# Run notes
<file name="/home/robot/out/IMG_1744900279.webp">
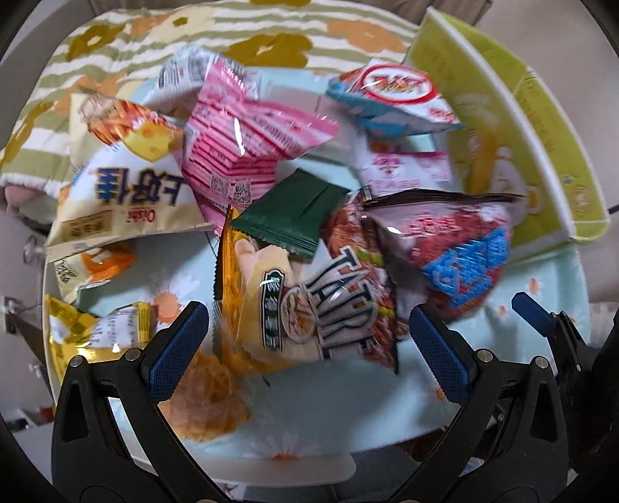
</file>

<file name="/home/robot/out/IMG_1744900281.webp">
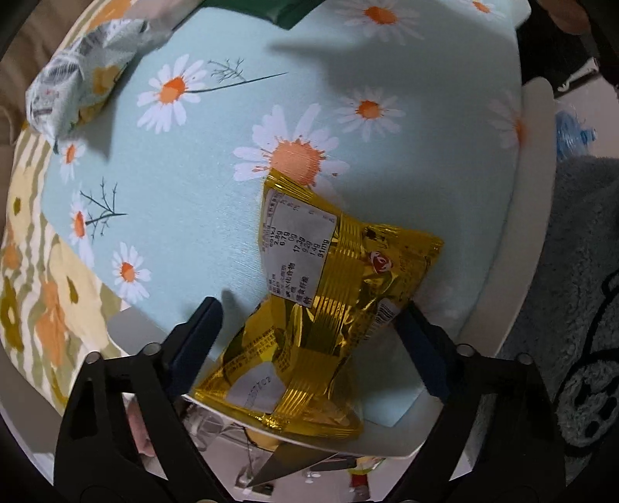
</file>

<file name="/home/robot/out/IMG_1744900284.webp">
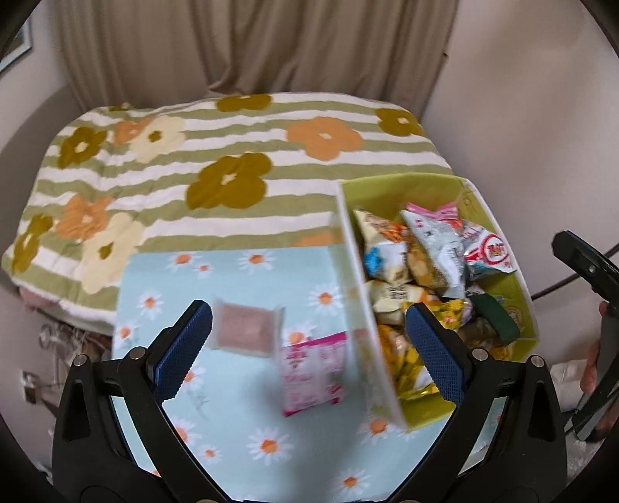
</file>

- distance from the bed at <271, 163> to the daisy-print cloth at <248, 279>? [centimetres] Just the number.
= 52
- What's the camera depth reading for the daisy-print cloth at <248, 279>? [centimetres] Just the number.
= 36
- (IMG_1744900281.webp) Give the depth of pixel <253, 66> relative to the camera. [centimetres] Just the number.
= 11
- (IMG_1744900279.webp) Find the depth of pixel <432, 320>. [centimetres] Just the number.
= 9
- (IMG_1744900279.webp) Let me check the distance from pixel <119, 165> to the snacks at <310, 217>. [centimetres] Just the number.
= 12
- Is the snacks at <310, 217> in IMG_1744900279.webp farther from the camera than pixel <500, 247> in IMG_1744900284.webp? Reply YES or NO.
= NO.
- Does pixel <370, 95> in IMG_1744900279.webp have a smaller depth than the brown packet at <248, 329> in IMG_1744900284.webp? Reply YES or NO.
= YES.
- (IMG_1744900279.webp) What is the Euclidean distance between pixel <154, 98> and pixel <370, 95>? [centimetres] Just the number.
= 18
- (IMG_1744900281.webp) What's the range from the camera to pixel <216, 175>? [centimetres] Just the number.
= 12
